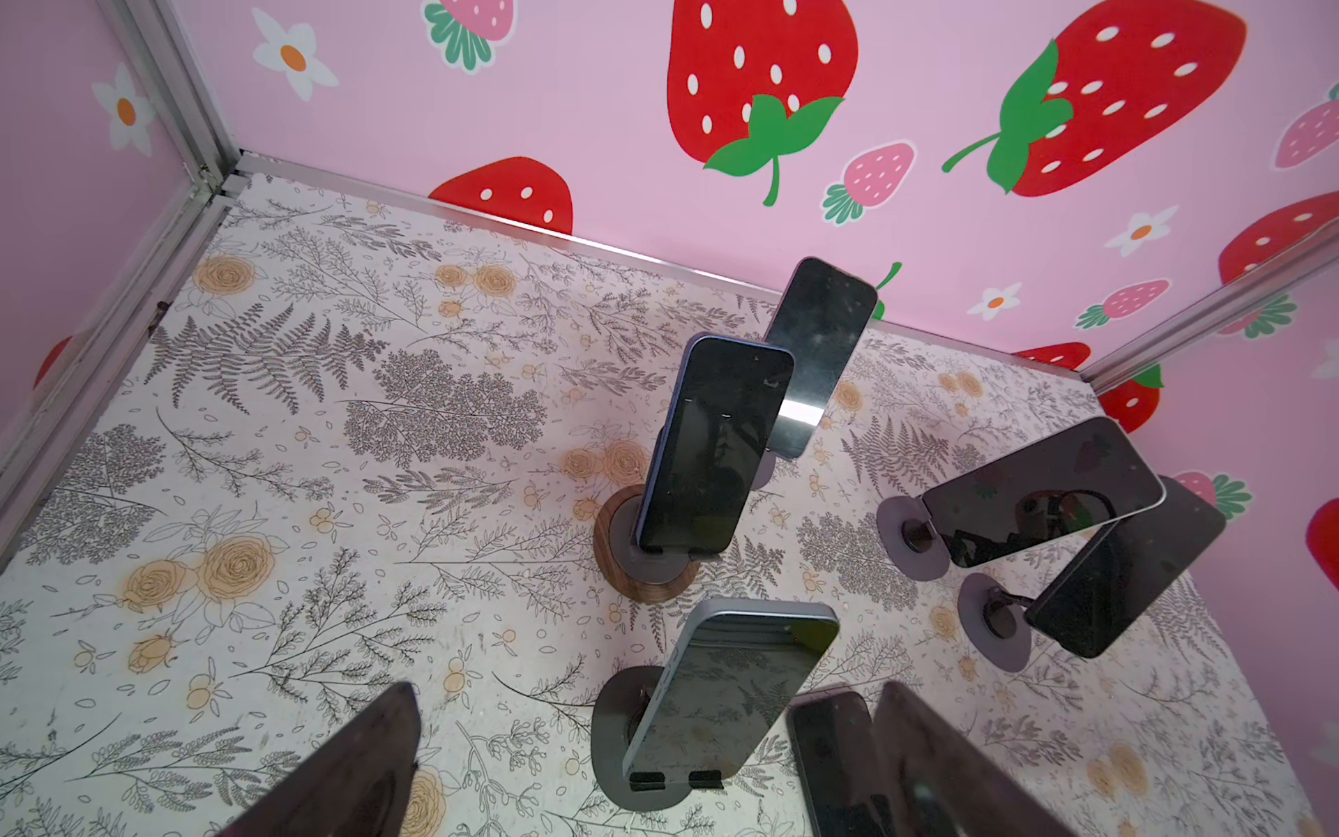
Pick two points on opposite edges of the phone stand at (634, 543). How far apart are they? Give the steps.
Physical span ≈ 9.1 cm
Edges: (600, 509), (682, 590)
Apparent span = sqrt((682 - 600)^2 + (590 - 509)^2) = 115 px
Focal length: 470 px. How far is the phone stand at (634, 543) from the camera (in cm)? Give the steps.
Distance from the camera = focal length * physical span / apparent span = 470 * 9.1 / 115 = 37.2 cm
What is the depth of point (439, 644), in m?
0.32
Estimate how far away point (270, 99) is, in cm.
43.8
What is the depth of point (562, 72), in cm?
42.3
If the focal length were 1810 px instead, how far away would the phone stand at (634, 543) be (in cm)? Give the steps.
Distance from the camera = focal length * physical span / apparent span = 1810 * 9.1 / 115 = 143.2 cm
